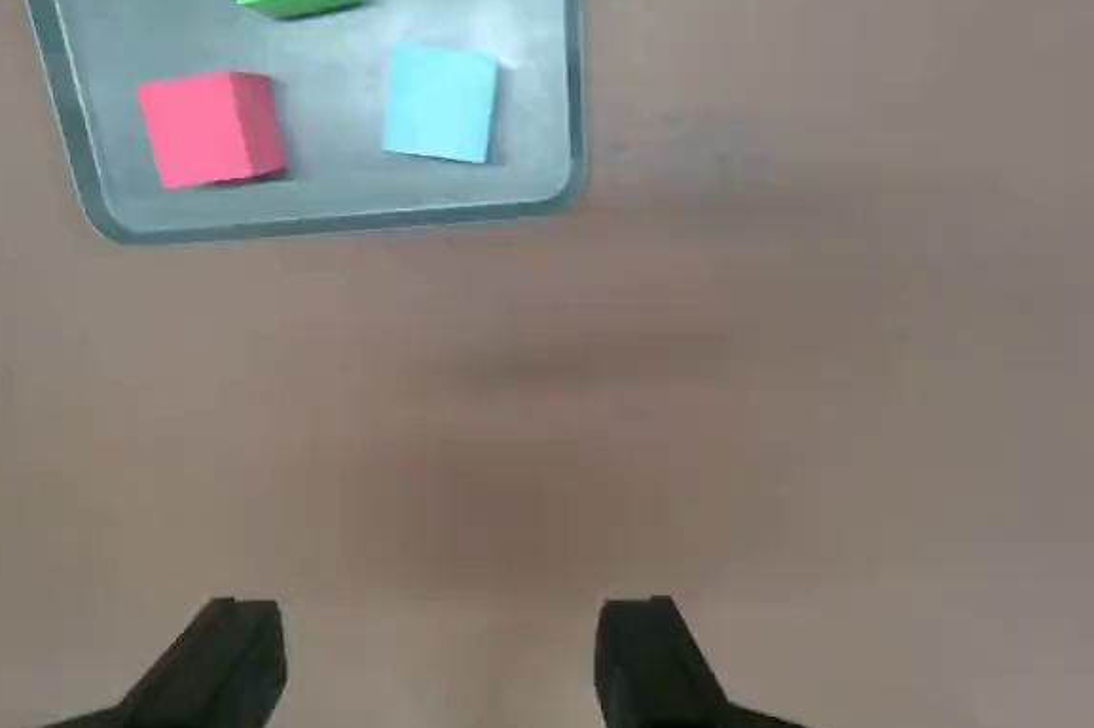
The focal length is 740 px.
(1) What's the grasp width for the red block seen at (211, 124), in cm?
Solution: Close to 7.7cm.
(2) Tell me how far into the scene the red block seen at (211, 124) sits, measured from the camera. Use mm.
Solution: It's 428mm away.
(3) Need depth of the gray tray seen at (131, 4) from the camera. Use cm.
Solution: Close to 46.8cm.
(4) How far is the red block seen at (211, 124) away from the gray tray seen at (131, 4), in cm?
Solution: I'd say 12.1cm.
